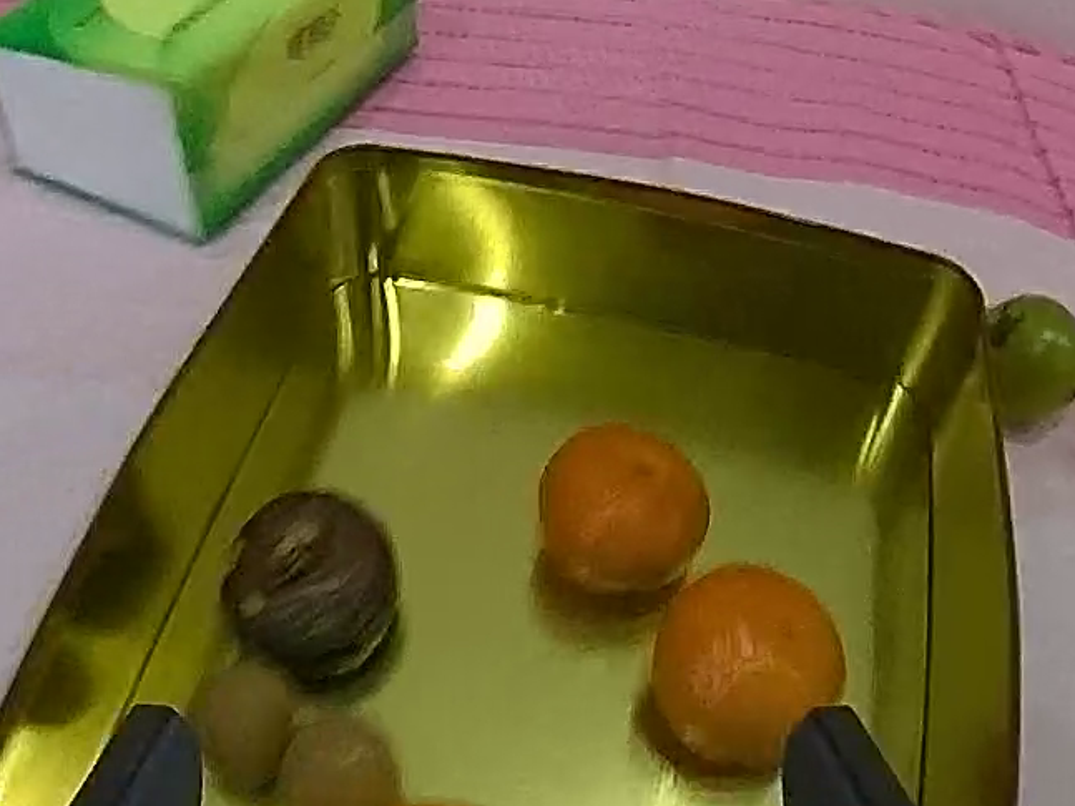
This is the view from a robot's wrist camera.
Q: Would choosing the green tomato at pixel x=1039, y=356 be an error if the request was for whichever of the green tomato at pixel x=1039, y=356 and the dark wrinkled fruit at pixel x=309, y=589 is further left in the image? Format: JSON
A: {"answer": "yes"}
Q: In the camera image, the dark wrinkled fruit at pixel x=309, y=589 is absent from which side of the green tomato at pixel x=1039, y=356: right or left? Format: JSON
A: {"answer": "right"}
